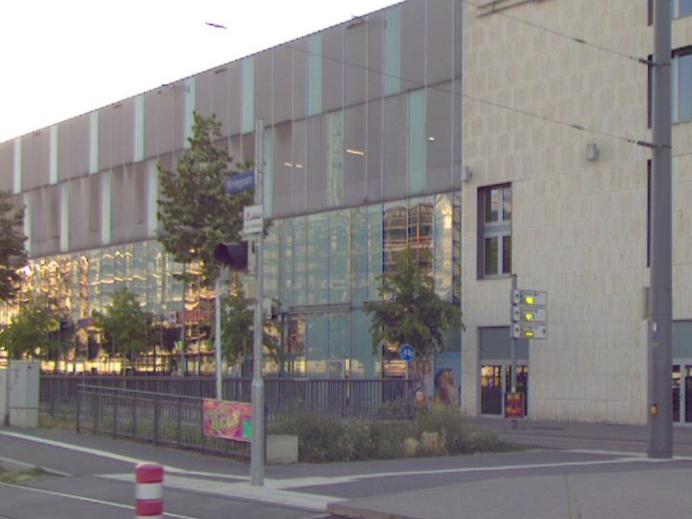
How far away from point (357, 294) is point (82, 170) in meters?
25.6

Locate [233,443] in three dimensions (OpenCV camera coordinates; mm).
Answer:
(-1974, 3091, 17009)

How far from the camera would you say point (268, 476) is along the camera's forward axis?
12.7 meters

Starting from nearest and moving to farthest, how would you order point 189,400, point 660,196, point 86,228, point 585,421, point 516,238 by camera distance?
1. point 189,400
2. point 660,196
3. point 585,421
4. point 516,238
5. point 86,228

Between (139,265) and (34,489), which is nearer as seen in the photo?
(34,489)

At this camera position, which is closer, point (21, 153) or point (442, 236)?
point (442, 236)

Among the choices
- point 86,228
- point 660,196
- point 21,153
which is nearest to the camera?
point 660,196

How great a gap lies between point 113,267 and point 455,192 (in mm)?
25878

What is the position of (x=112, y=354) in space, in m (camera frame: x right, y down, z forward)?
(-13.99, 5.50, 58.98)

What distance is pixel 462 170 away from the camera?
40.2 m

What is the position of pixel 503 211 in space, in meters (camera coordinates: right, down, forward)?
(6.30, -1.83, 39.77)

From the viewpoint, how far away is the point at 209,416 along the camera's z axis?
17.0 meters

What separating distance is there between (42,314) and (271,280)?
17.9 metres

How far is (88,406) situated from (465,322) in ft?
73.9

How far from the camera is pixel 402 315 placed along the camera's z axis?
37409mm

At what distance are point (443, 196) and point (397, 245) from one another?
5092 mm

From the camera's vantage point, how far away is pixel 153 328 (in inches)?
2049

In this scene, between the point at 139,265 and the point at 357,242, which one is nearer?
the point at 357,242

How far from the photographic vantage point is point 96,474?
12.9m

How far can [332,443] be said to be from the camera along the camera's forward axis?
680 inches

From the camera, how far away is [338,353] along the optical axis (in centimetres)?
4549

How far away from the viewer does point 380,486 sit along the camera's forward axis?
11.5 metres

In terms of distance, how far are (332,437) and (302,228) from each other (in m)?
30.8
